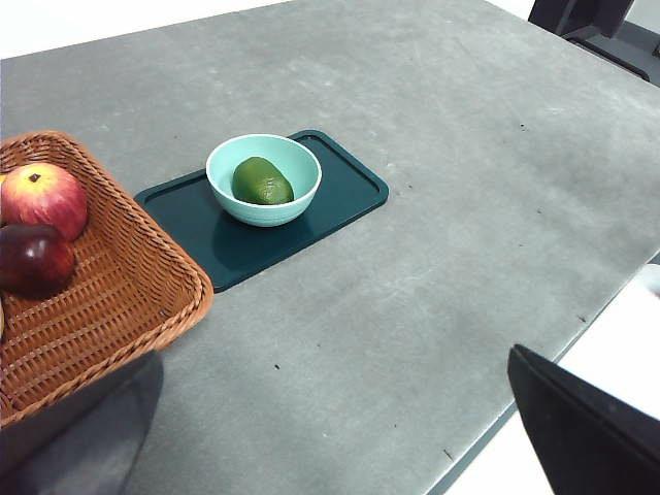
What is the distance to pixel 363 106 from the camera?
0.717 metres

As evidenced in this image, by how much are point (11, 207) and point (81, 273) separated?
0.264ft

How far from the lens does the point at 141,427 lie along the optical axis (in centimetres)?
11.1

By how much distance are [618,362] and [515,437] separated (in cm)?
14.8

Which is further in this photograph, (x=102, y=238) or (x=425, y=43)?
(x=425, y=43)

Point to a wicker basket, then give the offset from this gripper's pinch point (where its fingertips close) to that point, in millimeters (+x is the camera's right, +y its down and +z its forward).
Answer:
(114,310), offset (-200, 27, 298)

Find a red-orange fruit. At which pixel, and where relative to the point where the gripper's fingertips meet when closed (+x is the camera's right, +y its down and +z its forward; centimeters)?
(44, 199), offset (-25.9, -7.2, 29.1)

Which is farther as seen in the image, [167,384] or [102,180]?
[102,180]

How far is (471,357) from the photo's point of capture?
0.445 m

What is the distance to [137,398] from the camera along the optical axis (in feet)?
0.356

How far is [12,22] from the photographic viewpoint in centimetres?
66.0

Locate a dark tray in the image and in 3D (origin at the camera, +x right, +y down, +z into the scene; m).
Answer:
(340, 190), at (0.004, -0.072, 0.581)

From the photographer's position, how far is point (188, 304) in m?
0.372

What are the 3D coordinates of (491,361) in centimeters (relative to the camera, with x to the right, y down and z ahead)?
(14.6, 10.8, 44.5)

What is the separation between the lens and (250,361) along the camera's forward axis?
415 millimetres

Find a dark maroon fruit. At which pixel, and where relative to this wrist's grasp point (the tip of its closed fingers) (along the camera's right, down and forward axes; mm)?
(33, 259), offset (-248, -20, 259)

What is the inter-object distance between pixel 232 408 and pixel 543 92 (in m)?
0.738

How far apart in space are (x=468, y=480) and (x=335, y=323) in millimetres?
173

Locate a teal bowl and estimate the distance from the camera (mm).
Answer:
(255,213), 483 mm

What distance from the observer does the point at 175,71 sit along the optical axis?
71.7 centimetres

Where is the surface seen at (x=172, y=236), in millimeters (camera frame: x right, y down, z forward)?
(-175, -12, 497)

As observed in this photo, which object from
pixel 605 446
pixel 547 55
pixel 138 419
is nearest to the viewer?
pixel 605 446
